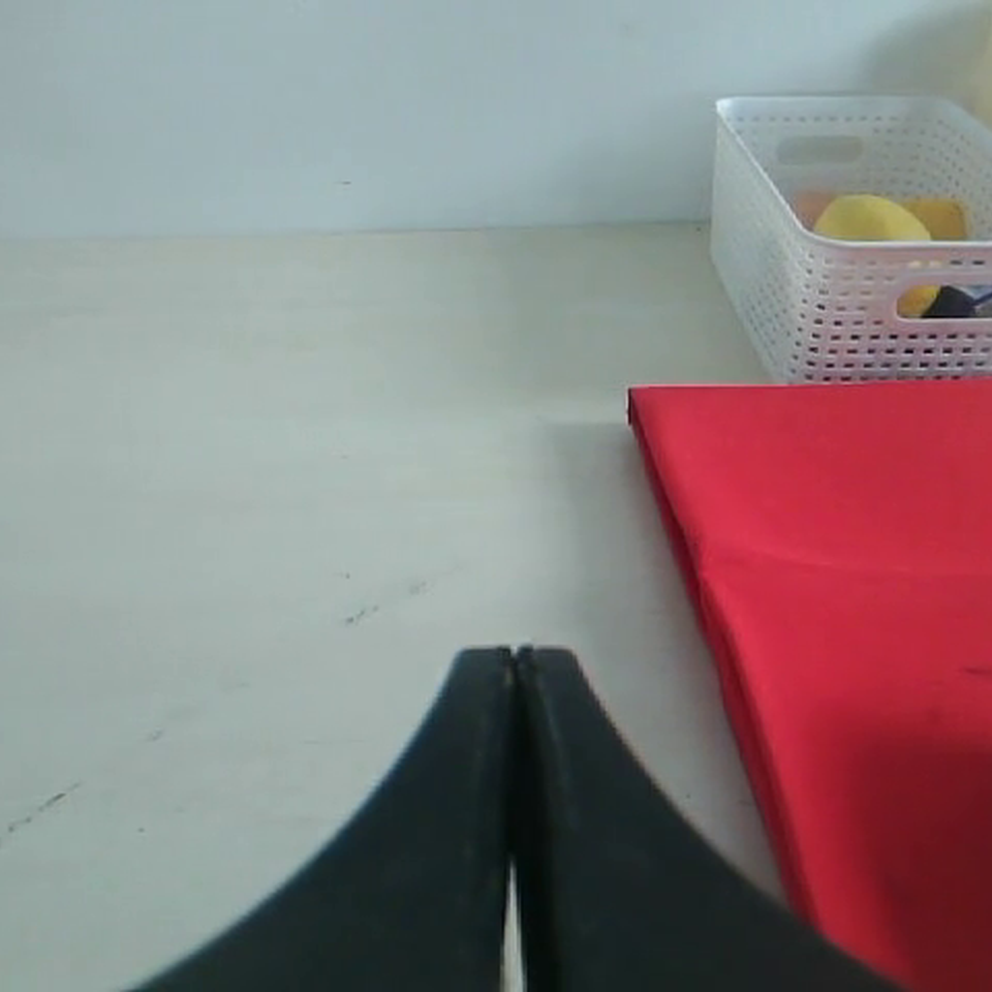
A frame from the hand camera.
Are the jaws nearer the white perforated basket seen at (813, 298) or the red cloth seen at (900, 548)? Answer: the red cloth
